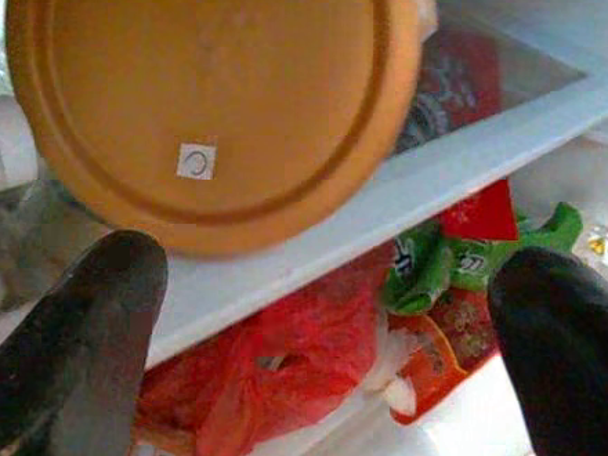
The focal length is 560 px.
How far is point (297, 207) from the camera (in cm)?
17.4
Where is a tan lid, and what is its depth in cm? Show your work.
Position in the image: (216, 65)
Opposite edges: (15, 84), (413, 84)
Size in the image = 413 - 15 = 398 px
True size ≈ 11.4 cm
Depth = focal length · true size / size in the image = 560 · 11.4 / 398 = 16.0 cm
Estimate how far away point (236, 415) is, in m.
0.339
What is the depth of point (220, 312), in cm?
17.4
